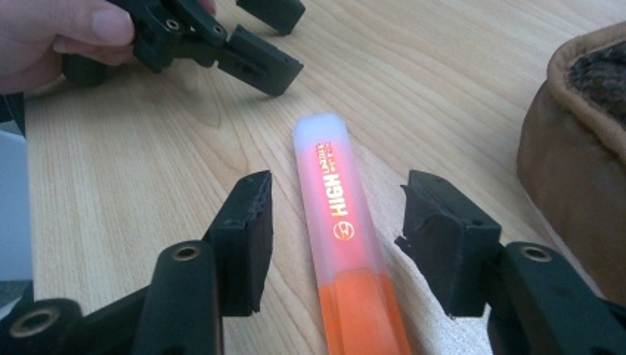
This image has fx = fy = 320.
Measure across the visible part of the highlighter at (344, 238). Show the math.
Actual size ≈ 2.3 cm
Opposite edges: (312, 247), (374, 230)
Apparent size = √((374 - 312)² + (247 - 230)²) = 64 px
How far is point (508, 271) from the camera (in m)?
0.064
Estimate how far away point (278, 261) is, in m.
0.126
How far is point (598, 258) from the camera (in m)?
0.101
